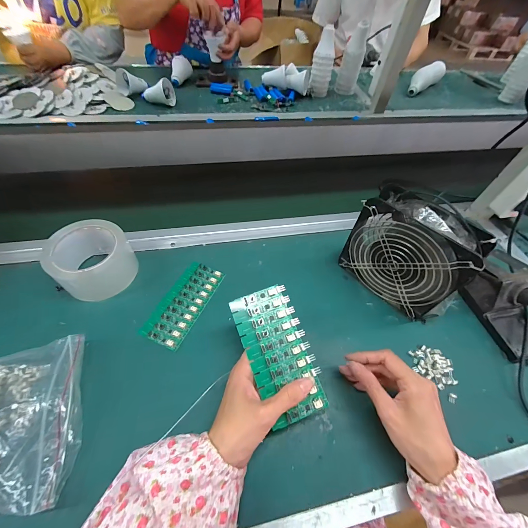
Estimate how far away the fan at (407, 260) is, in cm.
36.7
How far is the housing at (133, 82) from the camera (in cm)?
76.0
